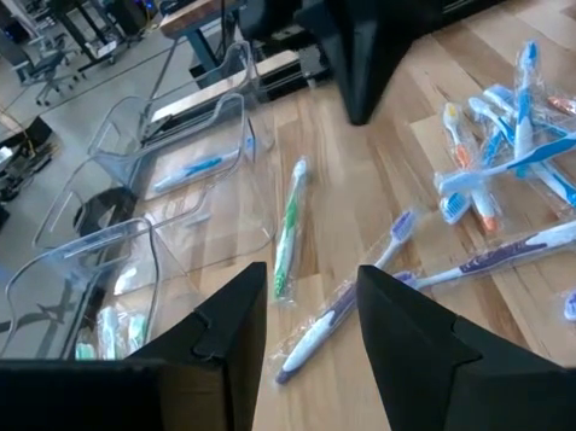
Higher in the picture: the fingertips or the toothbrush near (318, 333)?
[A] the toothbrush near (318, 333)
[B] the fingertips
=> [B] the fingertips
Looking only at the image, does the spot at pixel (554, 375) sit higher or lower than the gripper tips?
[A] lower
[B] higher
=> [A] lower
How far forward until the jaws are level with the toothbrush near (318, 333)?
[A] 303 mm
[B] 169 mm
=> [B] 169 mm
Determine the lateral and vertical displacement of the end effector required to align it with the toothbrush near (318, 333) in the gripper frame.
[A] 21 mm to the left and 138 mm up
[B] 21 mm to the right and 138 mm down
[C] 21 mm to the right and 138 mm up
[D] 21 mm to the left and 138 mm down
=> [B] 21 mm to the right and 138 mm down
